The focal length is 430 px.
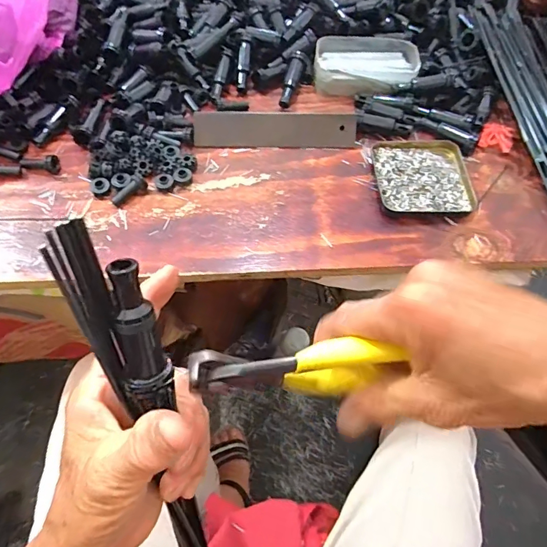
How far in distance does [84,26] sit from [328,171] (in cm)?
34.0

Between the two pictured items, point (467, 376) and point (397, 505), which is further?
point (397, 505)

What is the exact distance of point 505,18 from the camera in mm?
531

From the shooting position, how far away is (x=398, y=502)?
47.5 centimetres

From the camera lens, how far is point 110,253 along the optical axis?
401 millimetres

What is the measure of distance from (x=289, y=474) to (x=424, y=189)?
0.758 meters

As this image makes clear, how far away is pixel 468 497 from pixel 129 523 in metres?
0.427

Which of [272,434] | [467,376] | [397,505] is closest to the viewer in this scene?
[467,376]

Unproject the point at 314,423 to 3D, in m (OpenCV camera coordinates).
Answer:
(0.098, 0.357, 1.016)

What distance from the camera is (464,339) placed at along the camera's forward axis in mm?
178

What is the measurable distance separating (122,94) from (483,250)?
1.379 feet

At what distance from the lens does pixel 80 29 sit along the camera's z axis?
502 millimetres

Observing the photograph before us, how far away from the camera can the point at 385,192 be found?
0.437m

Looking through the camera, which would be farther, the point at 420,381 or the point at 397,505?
the point at 397,505

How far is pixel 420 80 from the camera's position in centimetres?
48.3

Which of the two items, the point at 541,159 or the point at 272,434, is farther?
the point at 272,434

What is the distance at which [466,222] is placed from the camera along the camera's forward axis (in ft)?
1.408

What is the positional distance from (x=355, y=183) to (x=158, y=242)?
0.688ft

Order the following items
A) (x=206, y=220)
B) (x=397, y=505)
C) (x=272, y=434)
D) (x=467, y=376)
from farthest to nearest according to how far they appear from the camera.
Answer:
1. (x=272, y=434)
2. (x=397, y=505)
3. (x=206, y=220)
4. (x=467, y=376)

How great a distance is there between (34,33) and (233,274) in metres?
0.320

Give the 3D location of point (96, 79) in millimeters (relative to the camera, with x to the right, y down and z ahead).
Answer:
(-205, -224, 494)

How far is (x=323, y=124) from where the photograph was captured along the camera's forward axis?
0.469 m

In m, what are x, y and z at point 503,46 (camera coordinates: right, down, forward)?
(0.275, -0.272, 0.511)
